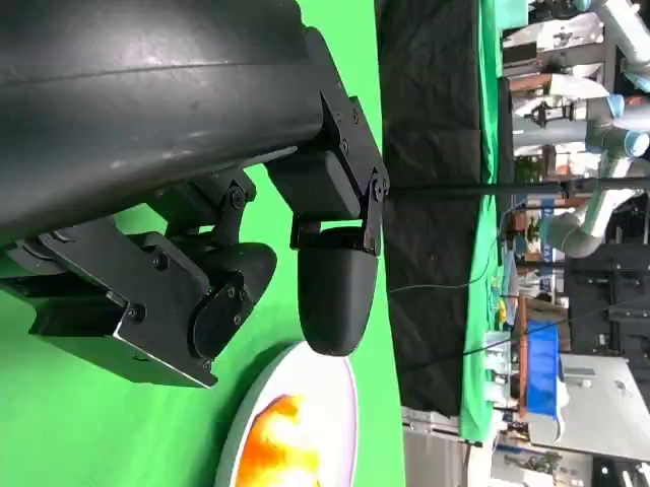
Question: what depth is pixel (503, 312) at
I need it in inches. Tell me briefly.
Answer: From the lens, pixel (503, 312) is about 50.1 inches away.

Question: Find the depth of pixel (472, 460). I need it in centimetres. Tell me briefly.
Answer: The camera sees pixel (472, 460) at a depth of 110.9 centimetres.

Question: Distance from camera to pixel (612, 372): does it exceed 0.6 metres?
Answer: Yep.

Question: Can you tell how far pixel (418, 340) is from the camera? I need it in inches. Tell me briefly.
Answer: The depth of pixel (418, 340) is 40.6 inches.

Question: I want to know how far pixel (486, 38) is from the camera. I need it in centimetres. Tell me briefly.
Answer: In camera coordinates, pixel (486, 38) has a depth of 90.1 centimetres.

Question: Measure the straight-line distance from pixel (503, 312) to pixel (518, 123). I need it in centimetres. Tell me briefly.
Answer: The real-world distance between pixel (503, 312) and pixel (518, 123) is approximately 75.4 centimetres.

